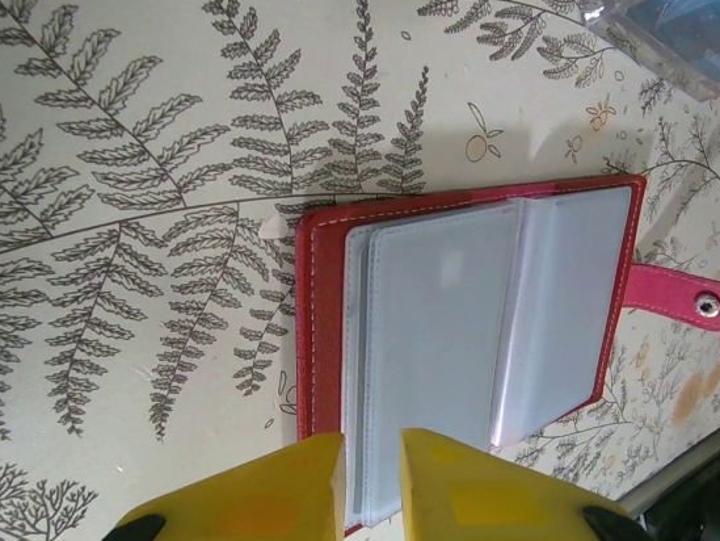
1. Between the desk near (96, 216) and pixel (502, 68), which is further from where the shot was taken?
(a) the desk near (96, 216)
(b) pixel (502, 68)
b
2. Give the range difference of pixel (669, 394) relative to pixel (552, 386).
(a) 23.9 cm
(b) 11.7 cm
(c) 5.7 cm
b
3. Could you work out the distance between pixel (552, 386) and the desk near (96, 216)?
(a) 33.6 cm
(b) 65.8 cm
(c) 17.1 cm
c
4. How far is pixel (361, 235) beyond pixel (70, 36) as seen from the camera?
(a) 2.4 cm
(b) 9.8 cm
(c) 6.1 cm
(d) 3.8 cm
d
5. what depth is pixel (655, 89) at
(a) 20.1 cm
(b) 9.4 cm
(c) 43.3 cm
a
